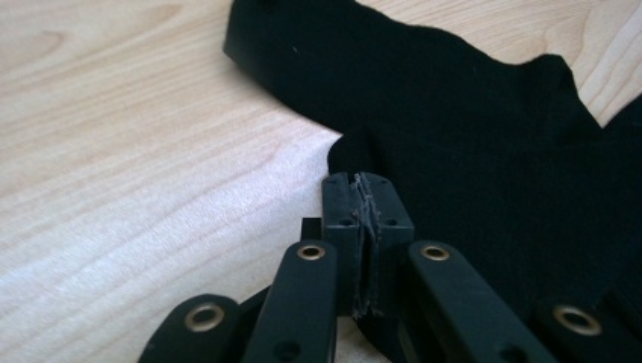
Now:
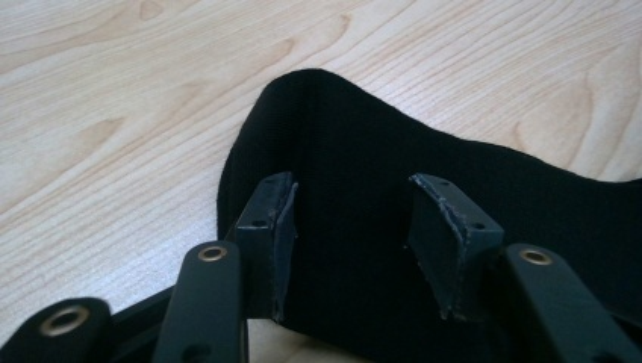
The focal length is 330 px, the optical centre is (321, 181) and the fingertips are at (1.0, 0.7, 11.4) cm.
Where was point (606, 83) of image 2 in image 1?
[558, 40]
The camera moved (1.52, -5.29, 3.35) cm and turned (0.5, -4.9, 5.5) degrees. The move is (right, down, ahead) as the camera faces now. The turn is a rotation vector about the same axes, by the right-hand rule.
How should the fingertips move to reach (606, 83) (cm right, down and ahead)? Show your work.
In image 1: (558, 40)
Lens distortion: small
Without the rotation = (558, 40) rotated by (-0.5, 4.9, -5.5) degrees = (587, 9)
Shift in y = 9 - 83 = -74 px
Pixels from centre = 9 - 181 = -172 px
Depth = (focal length * move down - pixels from centre * move ahead) / shift = (330 * (-5.29) - (-172) * 3.35) / (-74) = (-1745.7 - (-576.2)) / (-74) = -1169.5 / (-74) = 15.8 cm
Right of the camera ≈ 13.8 cm
Down from the camera ≈ -4.8 cm
Offset = (right, down, depth) - fingertips = (13.8, -4.8, 15.8) - (1.0, 0.7, 11.4) = (12.8, -5.5, 4.4) cm
Between the fingers? no
